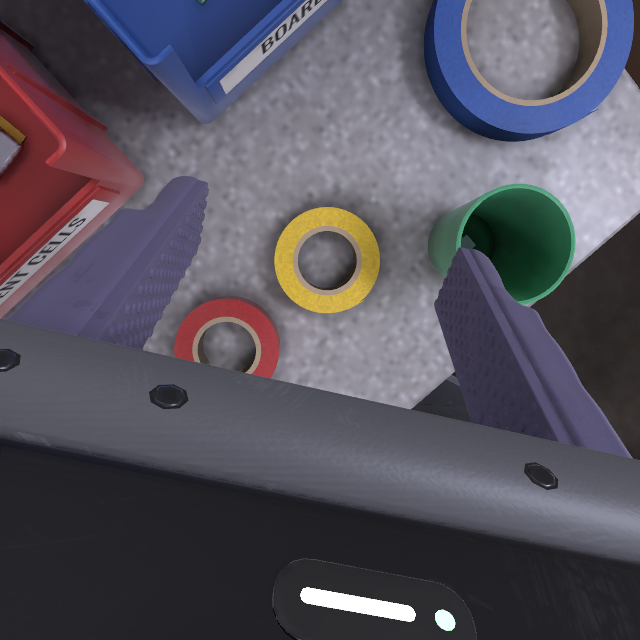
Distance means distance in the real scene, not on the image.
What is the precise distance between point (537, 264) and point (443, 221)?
57 mm

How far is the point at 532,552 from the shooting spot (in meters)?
0.061

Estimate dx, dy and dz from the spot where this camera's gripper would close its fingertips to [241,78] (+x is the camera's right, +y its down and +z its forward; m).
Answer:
(-0.044, -0.102, 0.102)

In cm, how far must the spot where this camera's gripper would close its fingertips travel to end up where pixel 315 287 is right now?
14.2

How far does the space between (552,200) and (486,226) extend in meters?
0.084

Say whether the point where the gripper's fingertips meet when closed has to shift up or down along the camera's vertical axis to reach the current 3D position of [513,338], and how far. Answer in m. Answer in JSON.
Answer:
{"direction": "down", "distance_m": 0.029}

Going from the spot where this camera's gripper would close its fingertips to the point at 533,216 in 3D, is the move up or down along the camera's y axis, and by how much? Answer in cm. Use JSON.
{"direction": "up", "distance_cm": 2.9}

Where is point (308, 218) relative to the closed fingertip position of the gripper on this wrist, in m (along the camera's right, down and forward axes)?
(-0.009, -0.034, 0.133)

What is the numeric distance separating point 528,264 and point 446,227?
0.049 m

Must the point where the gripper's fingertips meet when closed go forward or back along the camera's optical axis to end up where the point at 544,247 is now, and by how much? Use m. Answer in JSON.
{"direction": "forward", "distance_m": 0.098}

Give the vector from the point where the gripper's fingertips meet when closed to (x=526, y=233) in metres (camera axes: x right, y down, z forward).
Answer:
(0.110, -0.023, 0.115)

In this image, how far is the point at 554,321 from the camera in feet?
4.017

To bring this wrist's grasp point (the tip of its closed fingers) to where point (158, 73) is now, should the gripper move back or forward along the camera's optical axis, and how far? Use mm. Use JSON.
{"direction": "forward", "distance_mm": 31}

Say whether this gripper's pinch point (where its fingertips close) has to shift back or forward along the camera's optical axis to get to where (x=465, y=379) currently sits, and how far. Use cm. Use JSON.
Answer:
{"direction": "back", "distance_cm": 3.5}

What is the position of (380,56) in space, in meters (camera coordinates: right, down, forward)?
(0.036, -0.156, 0.324)

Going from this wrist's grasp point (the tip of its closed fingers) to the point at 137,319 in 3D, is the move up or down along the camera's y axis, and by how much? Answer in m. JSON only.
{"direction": "down", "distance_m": 0.024}

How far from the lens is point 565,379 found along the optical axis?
12.2cm

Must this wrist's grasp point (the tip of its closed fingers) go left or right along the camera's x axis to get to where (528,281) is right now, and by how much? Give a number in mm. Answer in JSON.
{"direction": "right", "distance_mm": 105}

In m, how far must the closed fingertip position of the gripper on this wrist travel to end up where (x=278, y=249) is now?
0.138

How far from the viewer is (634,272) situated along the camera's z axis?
1216 millimetres
